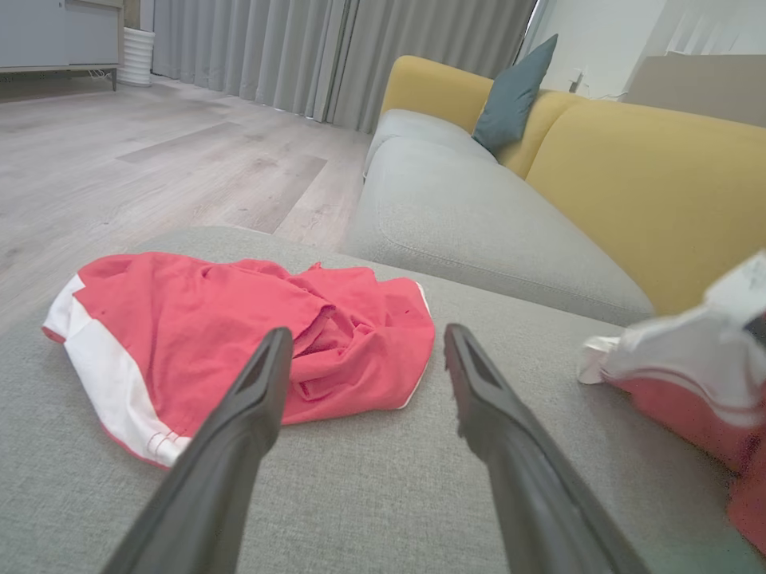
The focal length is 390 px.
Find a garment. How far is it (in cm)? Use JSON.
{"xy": [161, 317], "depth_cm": 24.1}
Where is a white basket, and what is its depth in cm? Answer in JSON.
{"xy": [132, 72], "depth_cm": 267.0}
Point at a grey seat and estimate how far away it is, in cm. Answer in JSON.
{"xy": [452, 222], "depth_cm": 70.5}
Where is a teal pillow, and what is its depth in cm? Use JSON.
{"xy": [498, 132], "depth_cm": 177.1}
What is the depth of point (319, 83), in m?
3.282
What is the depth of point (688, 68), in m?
1.260
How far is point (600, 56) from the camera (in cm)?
183.1
